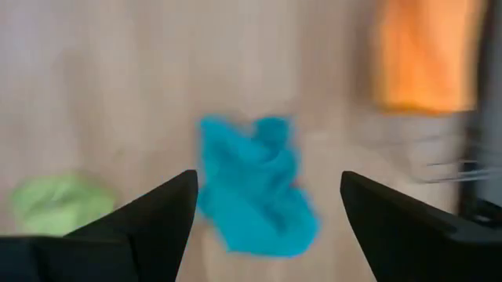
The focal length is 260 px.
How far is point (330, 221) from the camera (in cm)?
37.2
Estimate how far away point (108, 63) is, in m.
0.29
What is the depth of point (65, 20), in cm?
27.9
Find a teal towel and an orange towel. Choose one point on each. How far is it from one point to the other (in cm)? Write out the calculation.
Teal towel: at (253, 204), depth ≈ 31.2 cm
Orange towel: at (429, 28), depth ≈ 23.8 cm
Offset across the image ≈ 24.6 cm
Depth offset = 31.2 − 23.8 = 7.4 cm
Total distance = √(offset across the image² + depth offset²) = √(24.6² + 7.4²) = 25.7 cm
